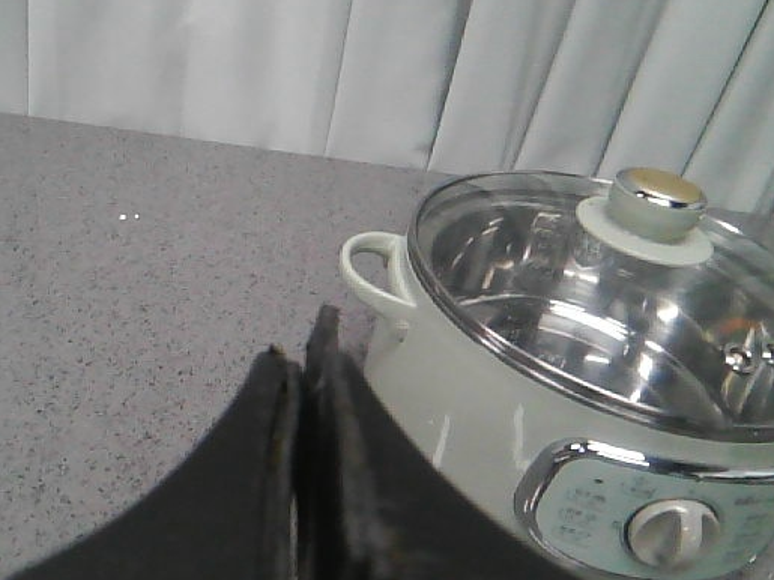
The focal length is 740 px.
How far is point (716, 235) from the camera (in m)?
0.469
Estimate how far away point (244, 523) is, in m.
0.068
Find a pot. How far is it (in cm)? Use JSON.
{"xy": [657, 424], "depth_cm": 31.2}
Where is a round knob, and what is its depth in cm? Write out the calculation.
Pixel: (674, 532)
Endpoints: (627, 534), (717, 534)
Span in pixels = 717 - 627 = 90 px
Physical span ≈ 4.0 cm
Distance = focal length * physical span / span in pixels = 740 * 4.0 / 90 = 32.9 cm
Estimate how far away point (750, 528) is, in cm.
33.5
